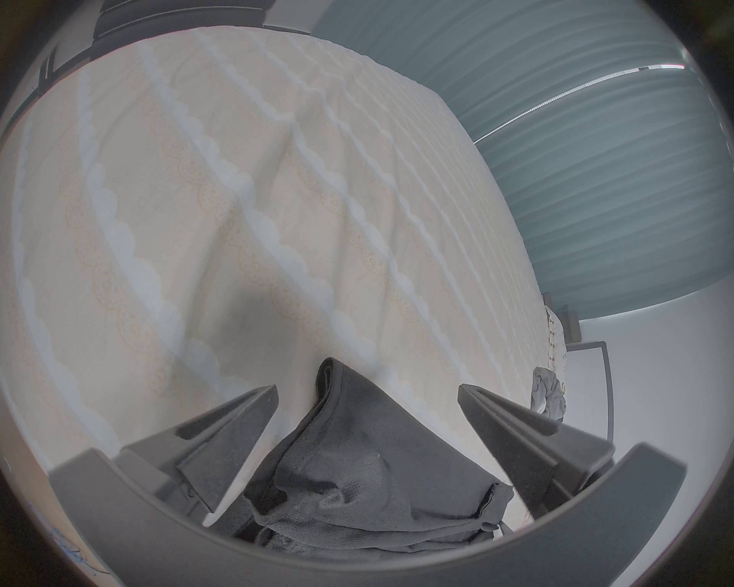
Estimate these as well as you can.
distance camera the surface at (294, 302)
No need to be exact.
The surface at (294, 302) sits about 12 cm away.
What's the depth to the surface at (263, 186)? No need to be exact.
About 12 cm.
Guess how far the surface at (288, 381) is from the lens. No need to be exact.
Roughly 11 cm from the viewpoint.
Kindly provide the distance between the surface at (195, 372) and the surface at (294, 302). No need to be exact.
Best guess: 7 cm.
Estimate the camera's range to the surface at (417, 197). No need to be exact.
I'd estimate 23 cm.
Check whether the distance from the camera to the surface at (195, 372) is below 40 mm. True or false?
False
